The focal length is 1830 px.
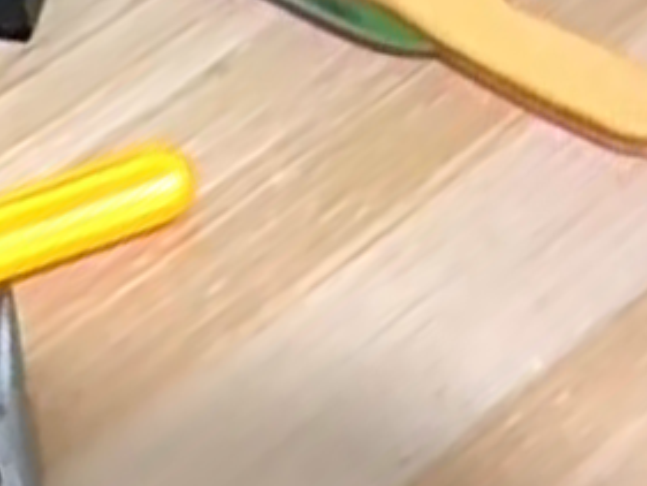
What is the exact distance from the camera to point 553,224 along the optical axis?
1.313 ft

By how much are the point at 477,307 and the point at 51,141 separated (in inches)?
4.07

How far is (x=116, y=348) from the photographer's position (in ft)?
1.252

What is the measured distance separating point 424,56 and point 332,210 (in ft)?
0.156

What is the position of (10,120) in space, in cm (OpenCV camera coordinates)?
(-7.1, -2.8, 41.5)

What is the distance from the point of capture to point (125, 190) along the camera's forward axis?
0.383 meters

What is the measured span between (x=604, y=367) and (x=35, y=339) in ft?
0.389

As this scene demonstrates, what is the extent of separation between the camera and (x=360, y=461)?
0.369 metres

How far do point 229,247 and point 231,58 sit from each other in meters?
0.050

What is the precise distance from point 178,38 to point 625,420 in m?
0.136

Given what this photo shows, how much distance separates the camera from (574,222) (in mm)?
401

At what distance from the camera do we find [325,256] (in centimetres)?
39.3

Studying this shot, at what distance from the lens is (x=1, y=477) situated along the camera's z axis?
349mm

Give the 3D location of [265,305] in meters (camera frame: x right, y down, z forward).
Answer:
(-0.012, 0.013, 0.388)

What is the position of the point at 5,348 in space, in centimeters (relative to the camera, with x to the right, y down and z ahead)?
(-6.3, 2.1, 36.4)

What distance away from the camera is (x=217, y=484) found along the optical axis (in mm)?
366

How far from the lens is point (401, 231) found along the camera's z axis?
0.397m
